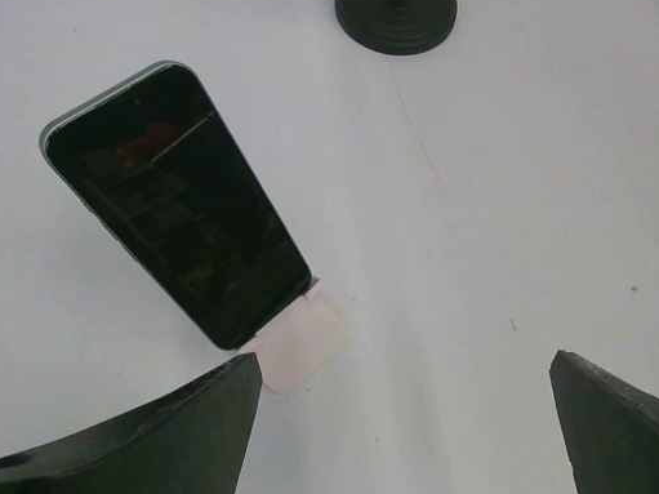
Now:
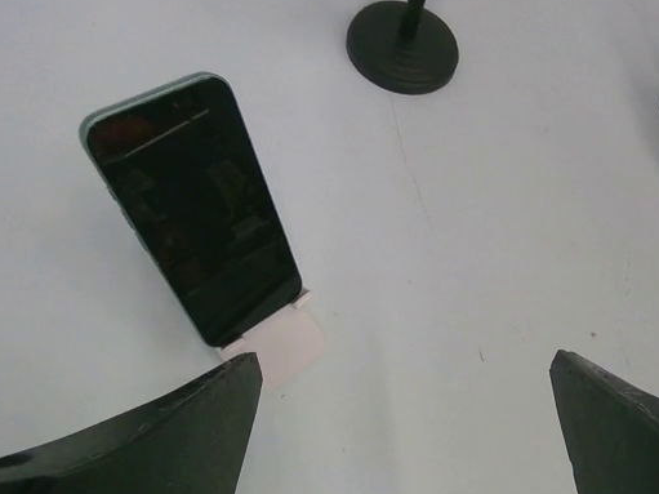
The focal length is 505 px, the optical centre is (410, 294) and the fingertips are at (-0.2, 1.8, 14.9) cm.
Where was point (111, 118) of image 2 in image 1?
[73, 124]
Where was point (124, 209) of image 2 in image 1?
[104, 222]
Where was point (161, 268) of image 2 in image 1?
[155, 276]
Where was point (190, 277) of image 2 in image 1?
[188, 282]
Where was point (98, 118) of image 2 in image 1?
[58, 126]
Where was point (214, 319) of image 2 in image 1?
[222, 321]
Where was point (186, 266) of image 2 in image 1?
[182, 271]
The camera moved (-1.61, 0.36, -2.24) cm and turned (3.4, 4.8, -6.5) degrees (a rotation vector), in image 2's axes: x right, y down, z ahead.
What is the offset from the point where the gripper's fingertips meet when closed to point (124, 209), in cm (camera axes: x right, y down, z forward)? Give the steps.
Match in image 1: (104, 222)
Lens distortion: small
Corrected for the turn = (104, 222) rotated by (-3.4, -4.8, 6.5) degrees = (55, 211)
Disparity in x = 55 − 124 = -69 px
Pixels from centre = 55 − 410 = -355 px
Depth = (focal length × move right − pixels from centre × move ahead) / disparity = (505 × (-1.61) − (-355) × (-2.24)) / (-69) = (-813.05 − 795.2) / (-69) = -1608.25 / (-69) = 23.3 cm
Right of the camera = (x − centre x) × depth / focal length = (124 − 410) × 23.3 / 505 = -13.2 cm
Down from the camera = (y − centre y) × depth / focal length = (209 − 294) × 23.3 / 505 = -3.9 cm
From the fingertips = (right, down, depth) − fingertips = (-13.2, -3.9, 23.3) − (-0.2, 1.8, 14.9) = (-13.0, -5.7, 8.4) cm
Would closing now pinch that exact spot? no
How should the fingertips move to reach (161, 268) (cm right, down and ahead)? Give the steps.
Match in image 1: (155, 276)
Lens distortion: small
Corrected for the turn = (155, 276) rotated by (-3.4, -4.8, 6.5) degrees = (102, 273)
Disparity in x = 102 − 161 = -59 px
Pixels from centre = 102 − 410 = -308 px
Depth = (focal length × move right − pixels from centre × move ahead) / disparity = (505 × (-1.61) − (-308) × (-2.24)) / (-59) = (-813.05 − 689.92) / (-59) = -1502.97 / (-59) = 25.5 cm
Right of the camera = (x − centre x) × depth / focal length = (161 − 410) × 25.5 / 505 = -12.6 cm
Down from the camera = (y − centre y) × depth / focal length = (268 − 294) × 25.5 / 505 = -1.3 cm
From the fingertips = (right, down, depth) − fingertips = (-12.6, -1.3, 25.5) − (-0.2, 1.8, 14.9) = (-12.4, -3.1, 10.6) cm
Would closing now pinch that exact spot? no
